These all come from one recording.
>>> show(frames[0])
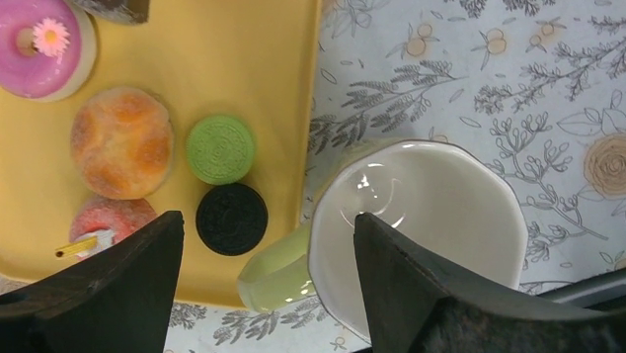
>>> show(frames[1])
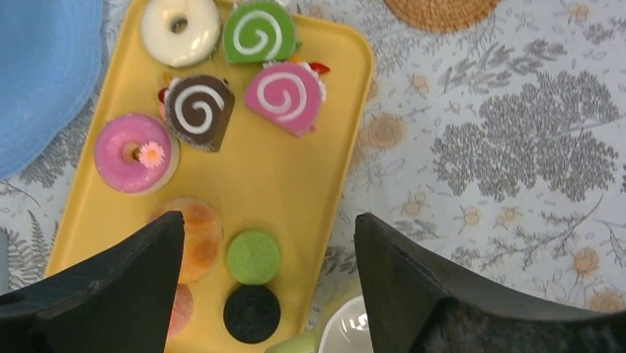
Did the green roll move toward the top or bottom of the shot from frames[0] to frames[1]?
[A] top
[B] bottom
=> B
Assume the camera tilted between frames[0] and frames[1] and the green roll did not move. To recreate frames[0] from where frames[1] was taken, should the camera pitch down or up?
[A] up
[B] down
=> B
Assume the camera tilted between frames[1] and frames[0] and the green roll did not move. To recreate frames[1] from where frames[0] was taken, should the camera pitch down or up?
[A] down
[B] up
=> B
